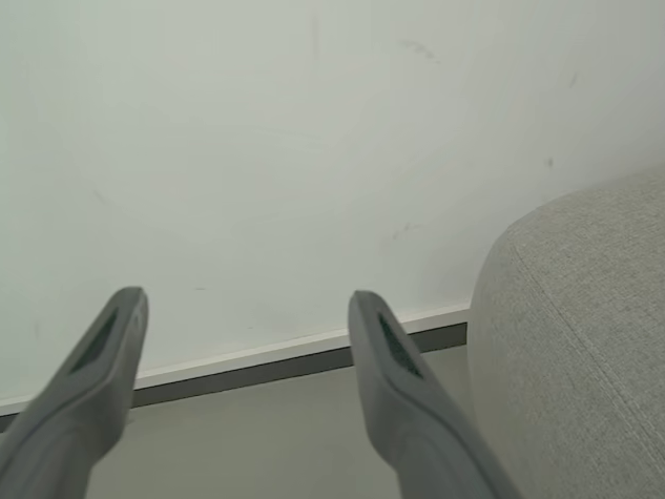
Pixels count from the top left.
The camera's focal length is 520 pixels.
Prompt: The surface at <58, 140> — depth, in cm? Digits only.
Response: 59.6

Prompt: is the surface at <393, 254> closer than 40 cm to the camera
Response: no

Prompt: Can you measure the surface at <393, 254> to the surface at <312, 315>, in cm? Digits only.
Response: 14.8

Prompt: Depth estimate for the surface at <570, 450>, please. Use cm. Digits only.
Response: 29.7

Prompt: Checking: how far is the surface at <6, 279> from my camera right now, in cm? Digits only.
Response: 68.6

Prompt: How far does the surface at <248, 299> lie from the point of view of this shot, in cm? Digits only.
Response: 73.1

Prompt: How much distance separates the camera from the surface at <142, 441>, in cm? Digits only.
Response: 75.4

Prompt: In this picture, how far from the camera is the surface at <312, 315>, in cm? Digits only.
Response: 75.1

